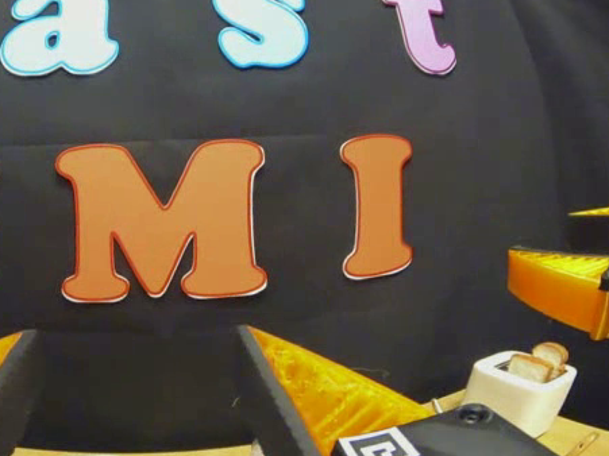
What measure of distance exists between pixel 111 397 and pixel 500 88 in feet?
3.307

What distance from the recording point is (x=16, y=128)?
1.783 ft

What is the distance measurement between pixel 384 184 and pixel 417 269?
189mm

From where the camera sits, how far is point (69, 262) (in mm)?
613

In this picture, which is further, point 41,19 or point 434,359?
point 434,359

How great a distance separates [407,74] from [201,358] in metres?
0.691

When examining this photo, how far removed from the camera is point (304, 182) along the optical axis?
71.6 centimetres

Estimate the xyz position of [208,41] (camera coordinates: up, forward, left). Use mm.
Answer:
(343, 628, 140)

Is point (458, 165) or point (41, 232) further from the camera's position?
point (458, 165)

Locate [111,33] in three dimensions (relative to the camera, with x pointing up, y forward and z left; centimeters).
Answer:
(36.1, 58.1, 29.7)

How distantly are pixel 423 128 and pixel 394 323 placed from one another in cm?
40.0

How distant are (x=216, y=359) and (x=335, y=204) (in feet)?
1.202

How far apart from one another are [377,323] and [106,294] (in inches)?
18.88

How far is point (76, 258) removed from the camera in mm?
608

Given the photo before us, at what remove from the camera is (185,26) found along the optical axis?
0.614 meters

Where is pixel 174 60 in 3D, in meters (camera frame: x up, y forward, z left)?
(0.304, 0.616, 0.195)

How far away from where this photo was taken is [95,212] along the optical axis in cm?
59.7

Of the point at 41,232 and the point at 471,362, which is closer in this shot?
the point at 41,232

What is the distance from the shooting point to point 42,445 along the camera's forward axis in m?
0.612

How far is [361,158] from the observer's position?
74.3 centimetres

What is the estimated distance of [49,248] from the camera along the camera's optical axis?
59.8cm
